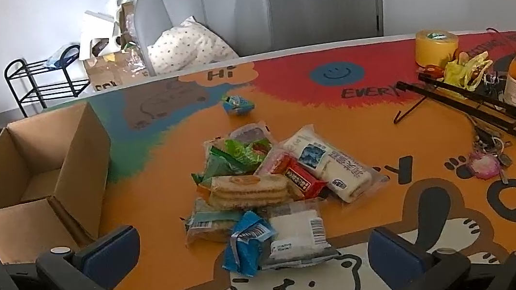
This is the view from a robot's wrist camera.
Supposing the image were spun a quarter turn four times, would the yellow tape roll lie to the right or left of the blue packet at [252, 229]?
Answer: right
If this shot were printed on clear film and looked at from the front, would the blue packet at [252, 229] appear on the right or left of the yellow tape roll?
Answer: left
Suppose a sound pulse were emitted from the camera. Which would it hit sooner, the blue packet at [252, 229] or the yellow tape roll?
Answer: the blue packet
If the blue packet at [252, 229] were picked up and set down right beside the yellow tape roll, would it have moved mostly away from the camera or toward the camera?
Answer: away from the camera
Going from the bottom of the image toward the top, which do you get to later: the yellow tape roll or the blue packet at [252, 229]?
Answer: the yellow tape roll
